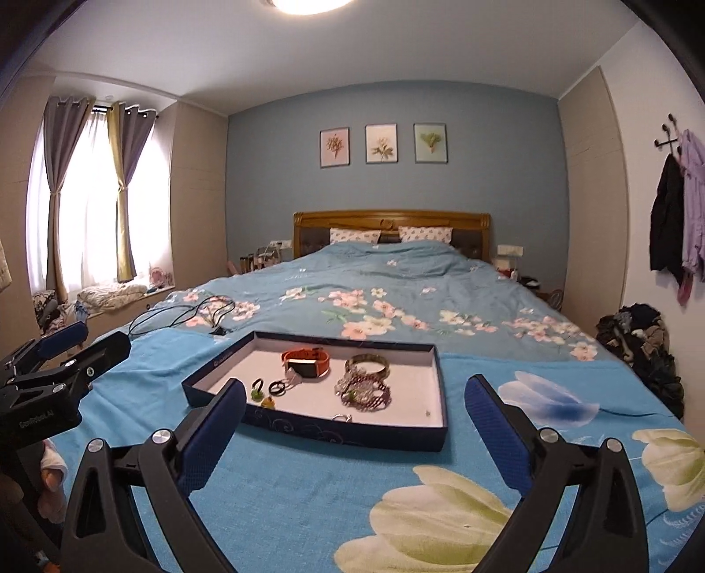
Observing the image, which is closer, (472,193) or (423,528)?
(423,528)

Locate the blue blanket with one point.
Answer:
(308,493)

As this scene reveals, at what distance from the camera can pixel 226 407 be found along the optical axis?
0.09 m

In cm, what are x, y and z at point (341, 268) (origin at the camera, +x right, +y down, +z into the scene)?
(-6.8, -19.9, 146.6)

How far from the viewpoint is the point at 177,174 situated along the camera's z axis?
77.59 inches

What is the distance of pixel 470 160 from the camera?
2009 mm

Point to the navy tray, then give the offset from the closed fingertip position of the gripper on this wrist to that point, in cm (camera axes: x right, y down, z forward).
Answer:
(308, 424), offset (-4.4, 7.7, 10.8)

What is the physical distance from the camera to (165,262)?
2.13 metres

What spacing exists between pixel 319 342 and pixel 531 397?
321mm

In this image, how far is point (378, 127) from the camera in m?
2.13

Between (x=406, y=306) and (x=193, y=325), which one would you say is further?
(x=406, y=306)

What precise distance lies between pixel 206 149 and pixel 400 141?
201.7 cm

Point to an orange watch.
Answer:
[306,359]

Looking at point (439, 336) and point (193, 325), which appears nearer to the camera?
point (439, 336)

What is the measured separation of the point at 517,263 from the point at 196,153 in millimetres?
3349

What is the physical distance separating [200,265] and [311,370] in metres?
2.69

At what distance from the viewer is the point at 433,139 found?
2.04m

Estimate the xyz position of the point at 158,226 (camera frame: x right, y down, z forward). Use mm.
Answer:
(-1895, -766, 2045)

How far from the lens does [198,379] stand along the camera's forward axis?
0.981 ft

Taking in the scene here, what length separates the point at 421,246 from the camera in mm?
1992
